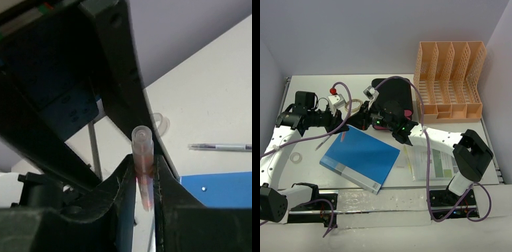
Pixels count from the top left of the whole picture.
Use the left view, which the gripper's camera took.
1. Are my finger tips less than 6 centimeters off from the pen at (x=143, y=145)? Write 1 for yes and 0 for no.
1
